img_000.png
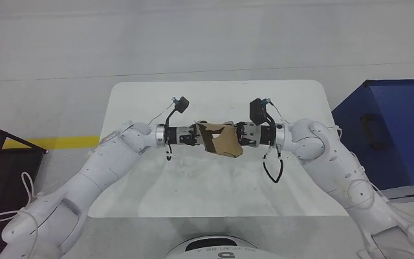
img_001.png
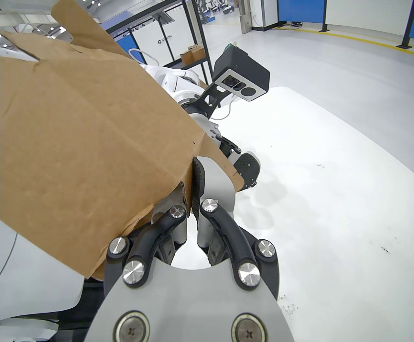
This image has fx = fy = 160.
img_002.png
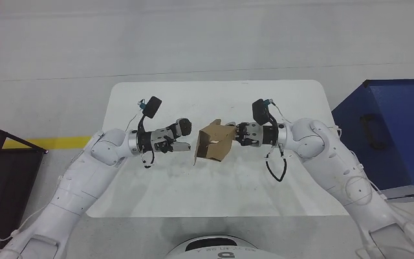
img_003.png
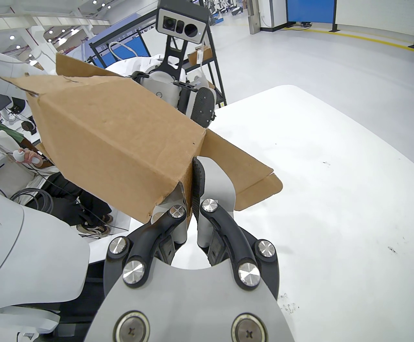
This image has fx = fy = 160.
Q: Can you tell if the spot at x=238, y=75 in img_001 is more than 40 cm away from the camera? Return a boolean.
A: False
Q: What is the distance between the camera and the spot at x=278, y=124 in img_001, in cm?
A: Around 44.0 cm
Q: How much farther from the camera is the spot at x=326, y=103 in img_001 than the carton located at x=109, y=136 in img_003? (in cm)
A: 132.7 cm
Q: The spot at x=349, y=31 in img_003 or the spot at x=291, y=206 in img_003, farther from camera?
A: The spot at x=349, y=31 in img_003
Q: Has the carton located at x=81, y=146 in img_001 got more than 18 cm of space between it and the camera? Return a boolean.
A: False
